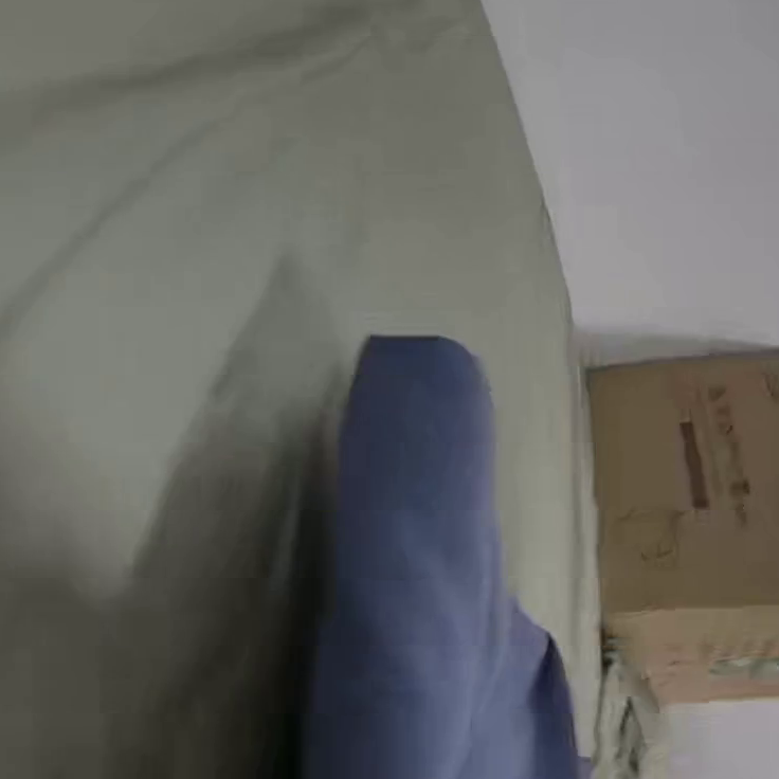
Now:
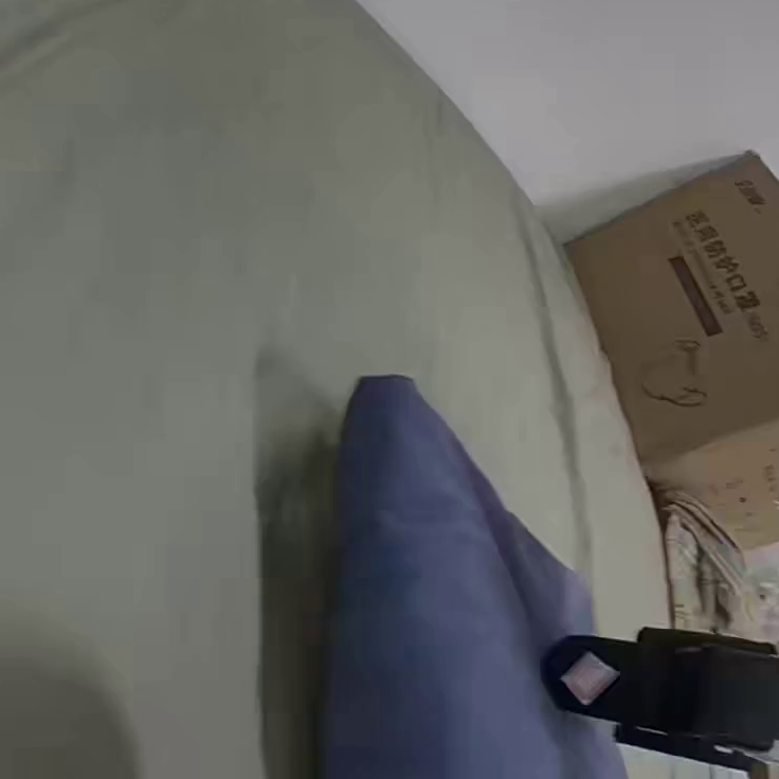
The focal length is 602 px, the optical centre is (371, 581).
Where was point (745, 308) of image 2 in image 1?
[736, 493]
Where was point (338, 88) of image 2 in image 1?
[498, 186]
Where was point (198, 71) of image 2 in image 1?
[432, 141]
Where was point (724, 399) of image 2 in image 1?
[691, 572]
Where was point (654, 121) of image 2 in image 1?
[715, 291]
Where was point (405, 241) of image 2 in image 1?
[521, 382]
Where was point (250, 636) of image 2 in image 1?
out of view
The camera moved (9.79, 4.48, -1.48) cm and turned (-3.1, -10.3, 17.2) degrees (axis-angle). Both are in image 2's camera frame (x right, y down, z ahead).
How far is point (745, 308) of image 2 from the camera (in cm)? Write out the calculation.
Match in image 1: (736, 493)
Lens distortion: too large to triangulate
Estimated depth ≈ 84.0 cm
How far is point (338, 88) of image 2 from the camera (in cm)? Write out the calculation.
Match in image 1: (498, 186)
Lens distortion: too large to triangulate
Estimated depth ≈ 39.5 cm
